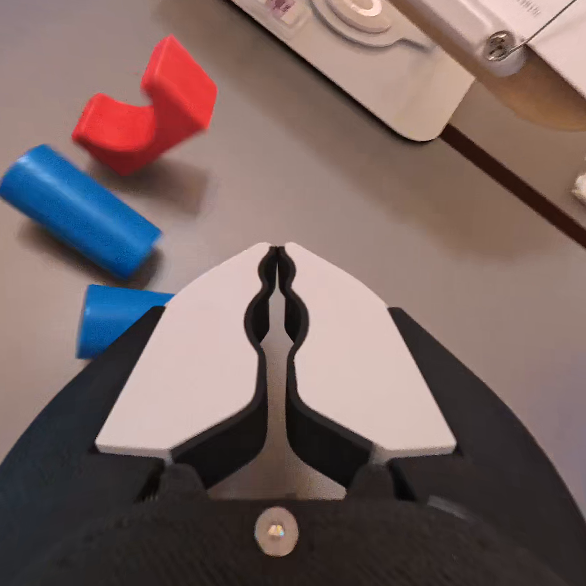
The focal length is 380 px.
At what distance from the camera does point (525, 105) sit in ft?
0.61

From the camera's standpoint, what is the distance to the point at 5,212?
17.2 cm

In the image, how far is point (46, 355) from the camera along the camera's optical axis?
0.535 ft

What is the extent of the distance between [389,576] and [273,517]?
0.63 inches

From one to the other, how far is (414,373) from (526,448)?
0.071 feet

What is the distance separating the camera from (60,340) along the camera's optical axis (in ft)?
0.55

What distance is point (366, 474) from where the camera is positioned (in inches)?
2.44

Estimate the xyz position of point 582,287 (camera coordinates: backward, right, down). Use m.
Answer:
(-0.292, 0.215, -0.006)

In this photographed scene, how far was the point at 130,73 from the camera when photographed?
0.22m

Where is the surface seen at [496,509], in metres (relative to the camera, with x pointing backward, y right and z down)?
(-0.060, 0.030, 0.032)

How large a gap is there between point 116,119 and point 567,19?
0.667ft

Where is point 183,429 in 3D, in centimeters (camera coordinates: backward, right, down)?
(-6.8, -2.0, 2.4)

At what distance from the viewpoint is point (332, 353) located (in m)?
0.08

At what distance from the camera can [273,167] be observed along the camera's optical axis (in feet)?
0.76

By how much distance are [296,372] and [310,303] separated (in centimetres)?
2.3

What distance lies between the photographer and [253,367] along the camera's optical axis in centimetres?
8.0
